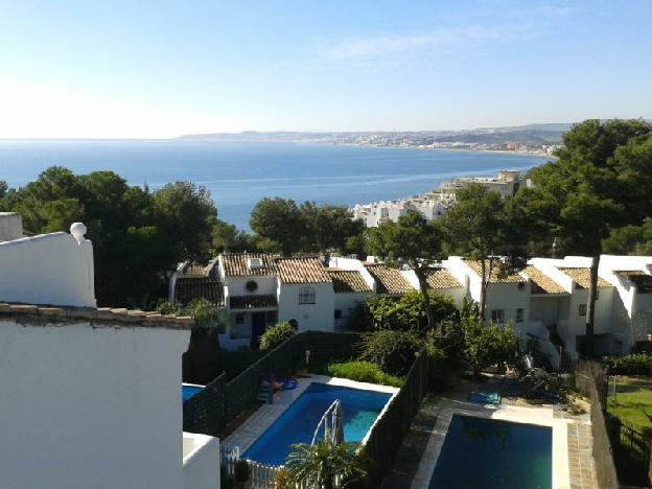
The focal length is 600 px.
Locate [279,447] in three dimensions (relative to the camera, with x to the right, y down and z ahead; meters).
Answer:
(-1.33, 5.81, 17.03)

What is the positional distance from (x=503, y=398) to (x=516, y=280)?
27.1 ft

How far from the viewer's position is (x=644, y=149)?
922 inches

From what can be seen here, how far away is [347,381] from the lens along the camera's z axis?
21.2m

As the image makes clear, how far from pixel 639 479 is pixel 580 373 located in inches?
243

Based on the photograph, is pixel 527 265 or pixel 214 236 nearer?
pixel 527 265

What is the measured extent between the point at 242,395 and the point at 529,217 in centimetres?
1457

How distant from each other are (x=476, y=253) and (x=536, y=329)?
4.96 metres

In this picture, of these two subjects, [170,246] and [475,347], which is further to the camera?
[170,246]

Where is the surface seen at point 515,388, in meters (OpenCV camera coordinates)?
(6.65, 5.04, 20.90)

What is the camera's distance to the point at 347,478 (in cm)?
1203

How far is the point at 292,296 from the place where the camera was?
83.6 ft

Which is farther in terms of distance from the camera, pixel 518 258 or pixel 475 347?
pixel 518 258

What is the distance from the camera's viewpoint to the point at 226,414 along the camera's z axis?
17330mm

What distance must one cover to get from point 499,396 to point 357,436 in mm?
5275

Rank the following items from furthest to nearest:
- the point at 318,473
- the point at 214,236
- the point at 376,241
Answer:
the point at 214,236 → the point at 376,241 → the point at 318,473

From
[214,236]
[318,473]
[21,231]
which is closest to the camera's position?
[21,231]

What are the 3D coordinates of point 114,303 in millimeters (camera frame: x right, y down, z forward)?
(-9076, 2533, 25586)

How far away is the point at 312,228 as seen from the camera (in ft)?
166

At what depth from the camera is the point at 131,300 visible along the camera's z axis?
2394 centimetres

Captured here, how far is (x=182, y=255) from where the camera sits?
93.5ft

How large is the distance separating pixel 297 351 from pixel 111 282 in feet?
29.5

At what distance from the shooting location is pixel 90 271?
6655 mm
